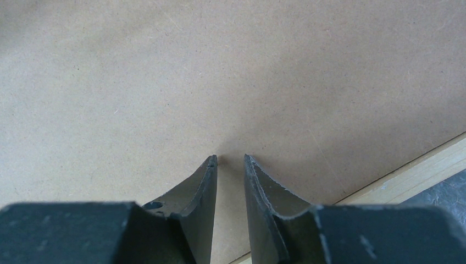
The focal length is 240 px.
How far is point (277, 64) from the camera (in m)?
0.15
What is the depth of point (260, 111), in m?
0.15
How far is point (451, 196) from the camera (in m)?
0.14
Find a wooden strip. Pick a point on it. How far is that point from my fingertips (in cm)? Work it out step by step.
Where the fingertips would meet: pixel (229, 160), depth ≈ 14.9 cm
Wooden strip: pixel (440, 163), depth ≈ 13.6 cm
Forward = object depth - fingertip depth = 13.6 - 14.9 = -1.3 cm
Right of the fingertips ≈ 12.2 cm
Down from the fingertips ≈ 0.1 cm
Total distance = √(forward² + right² + down²) = √((-1.3)² + 12.2² + 0.1²) = 12.3 cm
